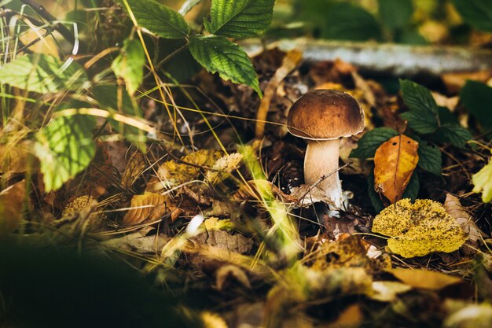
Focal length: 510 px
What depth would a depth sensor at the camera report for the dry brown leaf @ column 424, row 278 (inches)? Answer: 15.4 inches.
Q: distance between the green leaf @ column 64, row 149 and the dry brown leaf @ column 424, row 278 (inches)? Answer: 11.8 inches.
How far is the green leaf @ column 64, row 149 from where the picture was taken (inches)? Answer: 16.0 inches.
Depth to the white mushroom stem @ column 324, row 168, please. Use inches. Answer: 19.4 inches.
